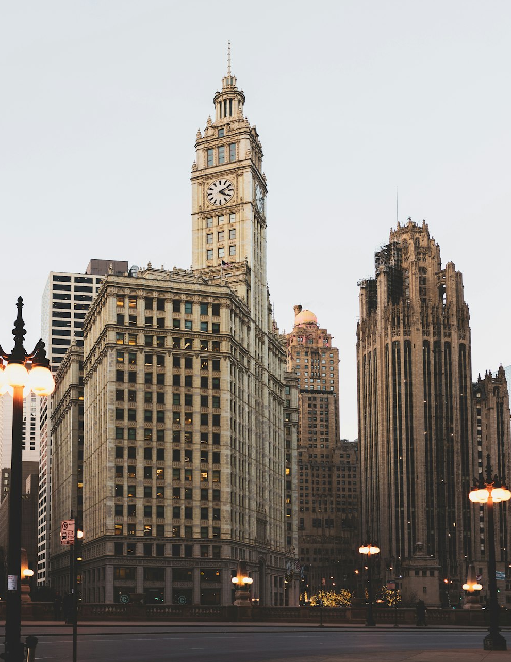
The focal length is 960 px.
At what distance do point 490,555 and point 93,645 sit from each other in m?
17.0

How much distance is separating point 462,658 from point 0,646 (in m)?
18.2

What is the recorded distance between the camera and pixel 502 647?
1467 inches

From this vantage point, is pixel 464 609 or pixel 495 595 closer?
pixel 495 595

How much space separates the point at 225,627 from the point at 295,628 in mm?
4441

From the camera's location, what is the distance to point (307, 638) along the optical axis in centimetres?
4830

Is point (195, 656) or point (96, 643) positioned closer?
point (195, 656)

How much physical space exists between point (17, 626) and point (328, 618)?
53.7 m

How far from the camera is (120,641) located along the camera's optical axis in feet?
142

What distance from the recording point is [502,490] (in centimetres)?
4343

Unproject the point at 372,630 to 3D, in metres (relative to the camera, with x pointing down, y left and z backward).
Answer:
(18.53, -7.22, -59.73)

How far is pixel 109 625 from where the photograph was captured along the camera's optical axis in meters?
61.4

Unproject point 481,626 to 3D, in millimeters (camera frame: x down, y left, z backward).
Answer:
(20407, -15598, -66604)

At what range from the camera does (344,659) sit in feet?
102

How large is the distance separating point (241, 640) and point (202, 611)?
29.1m

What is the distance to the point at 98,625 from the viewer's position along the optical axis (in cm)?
6099

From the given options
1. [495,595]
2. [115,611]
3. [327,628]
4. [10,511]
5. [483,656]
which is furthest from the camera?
[115,611]

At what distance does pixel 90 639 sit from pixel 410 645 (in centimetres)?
1523

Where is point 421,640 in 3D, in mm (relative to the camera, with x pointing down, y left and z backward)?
(15079, -8080, -47079)

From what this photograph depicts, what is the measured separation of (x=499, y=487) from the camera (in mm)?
43741

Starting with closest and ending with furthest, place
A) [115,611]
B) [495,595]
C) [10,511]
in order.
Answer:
1. [10,511]
2. [495,595]
3. [115,611]

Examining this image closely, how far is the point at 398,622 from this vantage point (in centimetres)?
7135

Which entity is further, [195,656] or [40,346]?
[195,656]
